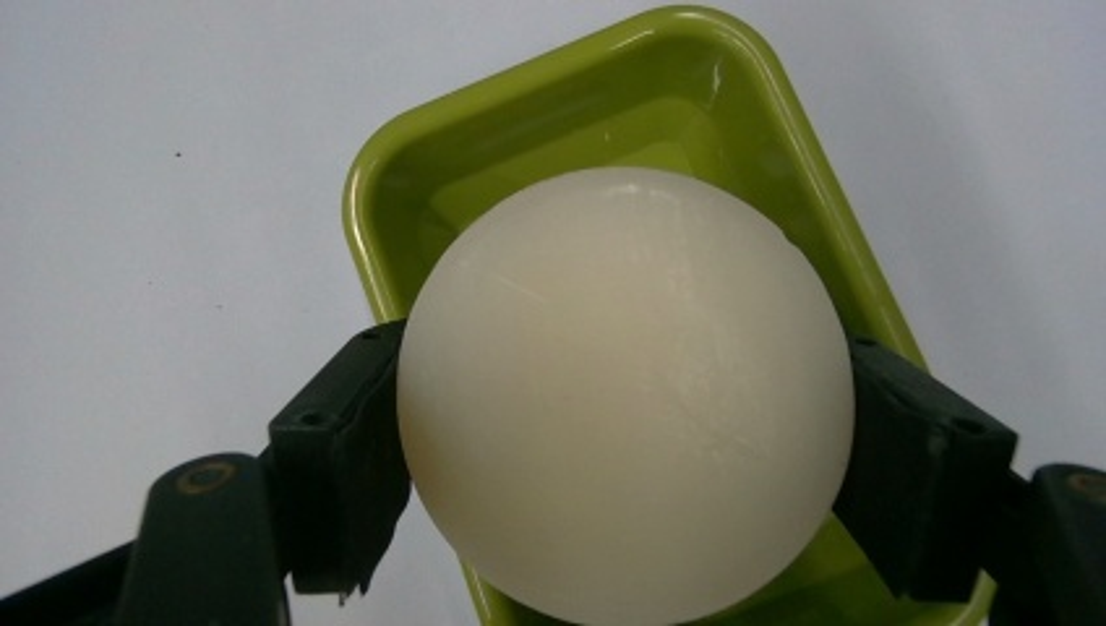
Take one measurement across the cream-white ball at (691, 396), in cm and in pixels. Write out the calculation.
Physical size ~ 5.9 cm
Edge pixels: (400, 396), (851, 396)
Apparent size = 851 - 400 = 451 px
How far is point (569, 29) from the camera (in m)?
0.153
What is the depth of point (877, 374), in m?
0.075
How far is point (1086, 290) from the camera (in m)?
0.133
